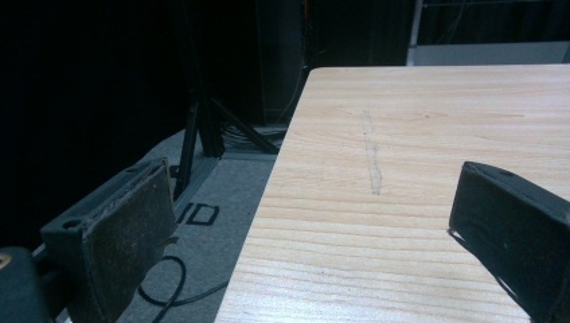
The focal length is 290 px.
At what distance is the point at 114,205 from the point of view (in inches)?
2.53

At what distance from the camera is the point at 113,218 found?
0.063 meters

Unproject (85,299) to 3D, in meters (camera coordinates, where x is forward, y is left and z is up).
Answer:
(0.059, 0.041, -0.028)

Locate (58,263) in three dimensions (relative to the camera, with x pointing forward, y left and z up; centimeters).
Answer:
(5.7, 4.5, -2.0)

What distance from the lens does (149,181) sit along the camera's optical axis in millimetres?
76

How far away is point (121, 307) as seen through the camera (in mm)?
65

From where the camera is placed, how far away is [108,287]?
0.202 ft

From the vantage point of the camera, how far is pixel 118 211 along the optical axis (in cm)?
6.5

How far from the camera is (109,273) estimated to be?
0.062m

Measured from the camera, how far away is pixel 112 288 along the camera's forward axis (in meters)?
0.063

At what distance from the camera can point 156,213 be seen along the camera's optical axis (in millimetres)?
79
